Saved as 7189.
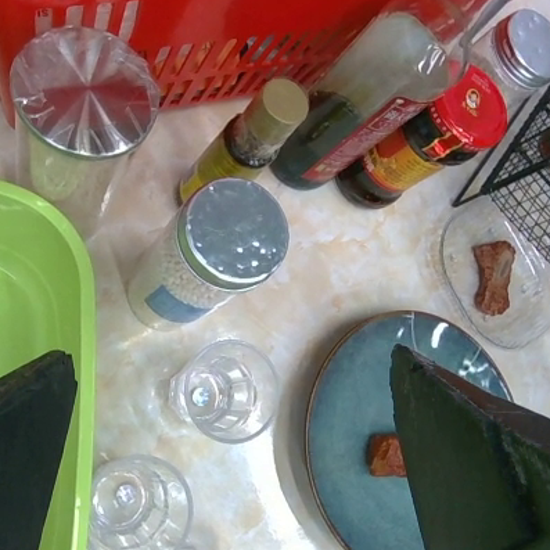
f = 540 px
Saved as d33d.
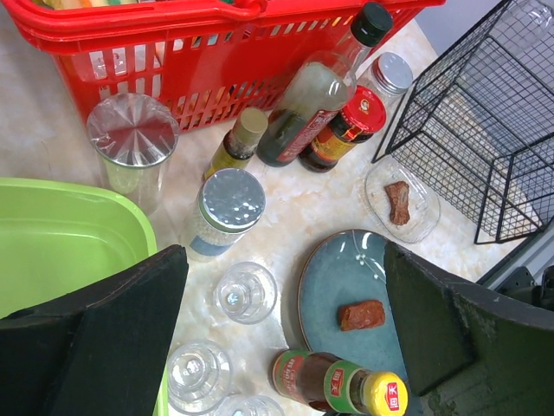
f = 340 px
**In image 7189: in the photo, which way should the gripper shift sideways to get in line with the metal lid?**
Left.

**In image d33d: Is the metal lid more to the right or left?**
Left.

